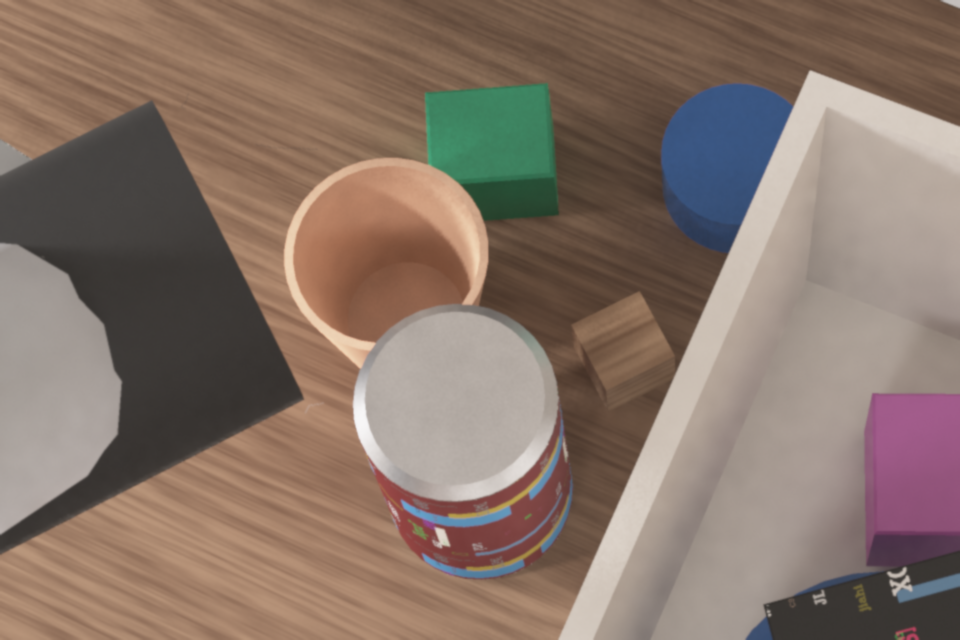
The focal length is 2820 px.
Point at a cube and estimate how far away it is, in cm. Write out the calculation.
Pixel: (623, 351)
Edge pixels: (603, 309), (644, 392)
Apparent span = √((644 − 603)² + (392 − 309)²) = 93 px
Real span ≈ 3.5 cm
Distance = focal length × real span ÷ apparent span = 2820 × 3.5 ÷ 93 = 106.1 cm
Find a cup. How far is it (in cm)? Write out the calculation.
Pixel: (383, 250)
Edge pixels: (294, 298), (474, 203)
Apparent span = √((474 − 294)² + (298 − 203)²) = 204 px
Real span ≈ 7.0 cm
Distance = focal length × real span ÷ apparent span = 2820 × 7.0 ÷ 204 = 96.8 cm
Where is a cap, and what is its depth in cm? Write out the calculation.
Pixel: (719, 159)
Edge pixels: (680, 229), (745, 84)
Apparent span = √((745 − 680)² + (229 − 84)²) = 159 px
Real span ≈ 5.8 cm
Distance = focal length × real span ÷ apparent span = 2820 × 5.8 ÷ 159 = 102.9 cm
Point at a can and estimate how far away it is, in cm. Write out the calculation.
Pixel: (466, 439)
Edge pixels: (368, 458), (563, 426)
Apparent span = √((563 − 368)² + (458 − 426)²) = 198 px
Real span ≈ 6.4 cm
Distance = focal length × real span ÷ apparent span = 2820 × 6.4 ÷ 198 = 91.2 cm
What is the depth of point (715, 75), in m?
1.062
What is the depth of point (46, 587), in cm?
101.9
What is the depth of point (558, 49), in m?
1.070
